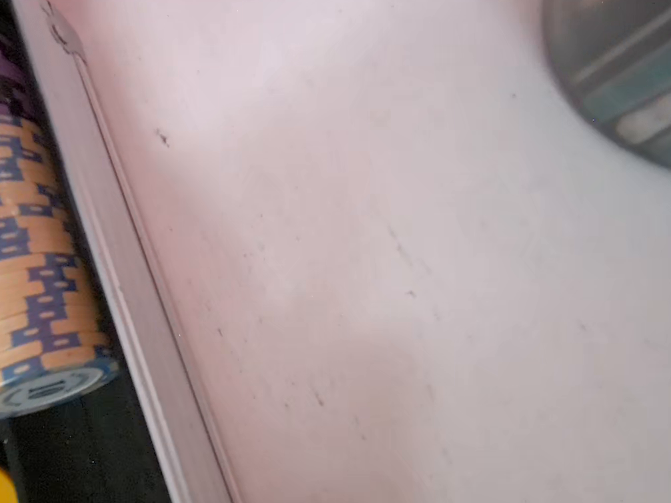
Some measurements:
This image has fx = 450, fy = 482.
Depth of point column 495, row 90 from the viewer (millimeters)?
approximately 135 mm
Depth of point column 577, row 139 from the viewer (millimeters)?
approximately 130 mm
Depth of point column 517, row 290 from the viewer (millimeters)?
approximately 124 mm
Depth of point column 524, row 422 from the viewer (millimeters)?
approximately 117 mm
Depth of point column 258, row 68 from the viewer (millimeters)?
approximately 145 mm
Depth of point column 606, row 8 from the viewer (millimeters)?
approximately 110 mm
